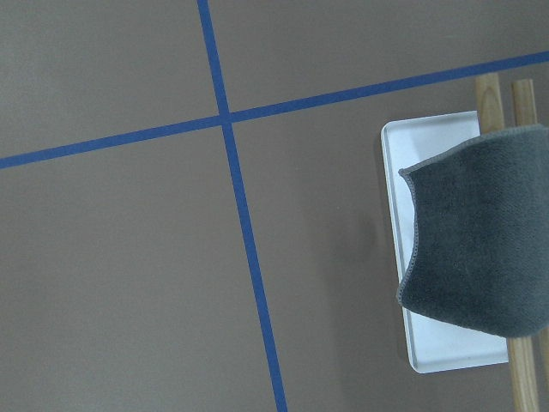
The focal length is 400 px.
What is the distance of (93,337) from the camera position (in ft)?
1.296

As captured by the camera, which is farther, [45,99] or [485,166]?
[45,99]

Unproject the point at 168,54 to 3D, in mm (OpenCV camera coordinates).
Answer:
(-104, -151, 391)

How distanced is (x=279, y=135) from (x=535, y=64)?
261 millimetres

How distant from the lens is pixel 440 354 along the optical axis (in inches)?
15.42

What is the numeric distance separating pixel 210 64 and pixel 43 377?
1.154ft

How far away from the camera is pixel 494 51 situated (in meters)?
0.390

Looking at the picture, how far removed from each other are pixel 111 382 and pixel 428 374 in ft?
1.031

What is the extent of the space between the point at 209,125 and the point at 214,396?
26.8 centimetres

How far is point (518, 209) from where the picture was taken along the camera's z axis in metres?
0.250

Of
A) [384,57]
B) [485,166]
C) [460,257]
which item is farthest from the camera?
[384,57]

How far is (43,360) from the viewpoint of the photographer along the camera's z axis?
39.5cm

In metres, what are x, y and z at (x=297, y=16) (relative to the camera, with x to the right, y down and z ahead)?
(0.022, -0.188, 0.390)

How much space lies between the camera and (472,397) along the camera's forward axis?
39.3 cm

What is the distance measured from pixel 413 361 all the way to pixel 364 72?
28.7 cm

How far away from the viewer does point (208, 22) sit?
1.283 ft

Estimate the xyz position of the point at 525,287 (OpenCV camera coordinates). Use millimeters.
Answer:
(157, 50, 250)

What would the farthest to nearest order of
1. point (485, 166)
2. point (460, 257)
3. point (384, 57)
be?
1. point (384, 57)
2. point (460, 257)
3. point (485, 166)

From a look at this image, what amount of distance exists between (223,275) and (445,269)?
20.3cm

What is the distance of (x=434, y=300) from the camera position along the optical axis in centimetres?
31.0

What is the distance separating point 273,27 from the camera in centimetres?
39.1

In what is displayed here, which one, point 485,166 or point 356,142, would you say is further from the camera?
point 356,142
